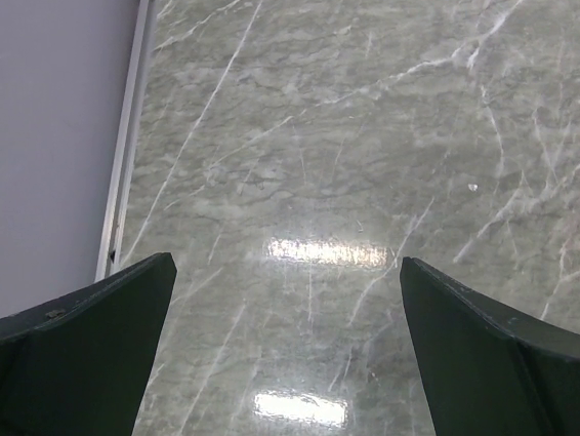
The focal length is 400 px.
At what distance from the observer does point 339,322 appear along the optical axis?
34.3cm

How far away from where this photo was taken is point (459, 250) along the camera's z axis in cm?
33.3

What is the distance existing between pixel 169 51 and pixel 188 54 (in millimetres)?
22

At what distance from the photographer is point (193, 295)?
373 mm

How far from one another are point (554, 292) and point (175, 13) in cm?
45.0

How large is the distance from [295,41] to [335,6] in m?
0.05

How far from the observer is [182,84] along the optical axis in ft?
1.35

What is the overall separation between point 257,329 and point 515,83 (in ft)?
1.03

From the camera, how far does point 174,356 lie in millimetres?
367

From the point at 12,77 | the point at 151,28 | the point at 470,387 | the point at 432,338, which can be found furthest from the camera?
the point at 151,28

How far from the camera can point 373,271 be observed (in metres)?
0.34

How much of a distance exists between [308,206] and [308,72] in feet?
0.43

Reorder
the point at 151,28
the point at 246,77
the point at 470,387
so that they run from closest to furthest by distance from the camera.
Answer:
1. the point at 470,387
2. the point at 246,77
3. the point at 151,28

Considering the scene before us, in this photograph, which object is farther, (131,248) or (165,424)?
(131,248)

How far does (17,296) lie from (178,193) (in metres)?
0.16

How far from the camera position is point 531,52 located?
0.35 meters

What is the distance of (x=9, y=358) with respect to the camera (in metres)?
0.07

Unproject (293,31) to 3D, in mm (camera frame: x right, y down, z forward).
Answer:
(4, -185, 396)

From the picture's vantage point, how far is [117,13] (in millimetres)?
447

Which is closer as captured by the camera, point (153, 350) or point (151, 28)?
point (153, 350)

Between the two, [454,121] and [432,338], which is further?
[454,121]

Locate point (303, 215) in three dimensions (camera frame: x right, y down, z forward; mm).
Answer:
(13, -2, 364)

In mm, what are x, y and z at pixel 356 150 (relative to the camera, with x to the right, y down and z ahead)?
(60, -62, 364)
